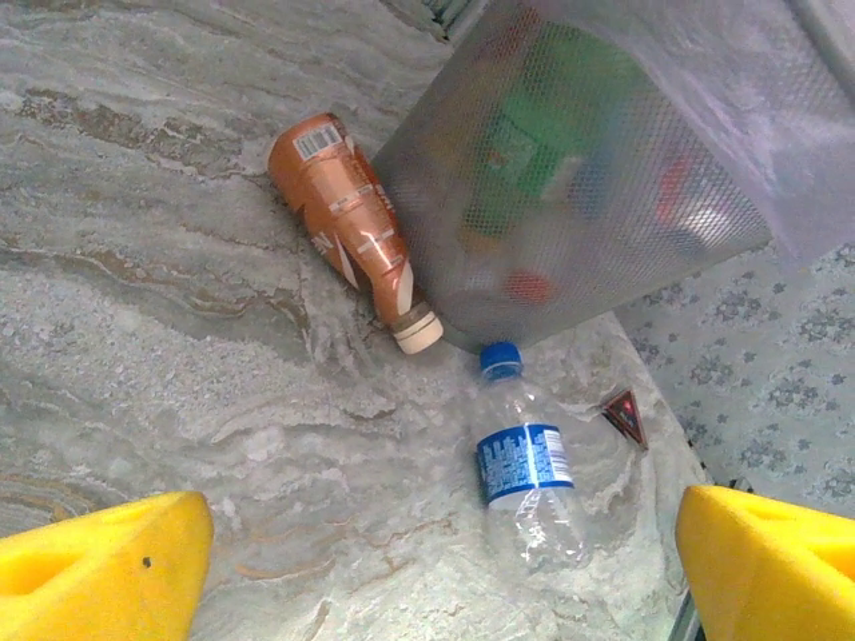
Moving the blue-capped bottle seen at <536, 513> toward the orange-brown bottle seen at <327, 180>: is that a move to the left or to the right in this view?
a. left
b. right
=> a
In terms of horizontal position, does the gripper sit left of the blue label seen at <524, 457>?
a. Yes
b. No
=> a
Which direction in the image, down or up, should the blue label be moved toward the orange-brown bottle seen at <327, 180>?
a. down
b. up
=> b
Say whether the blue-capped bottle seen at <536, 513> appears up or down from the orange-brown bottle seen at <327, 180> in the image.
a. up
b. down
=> b
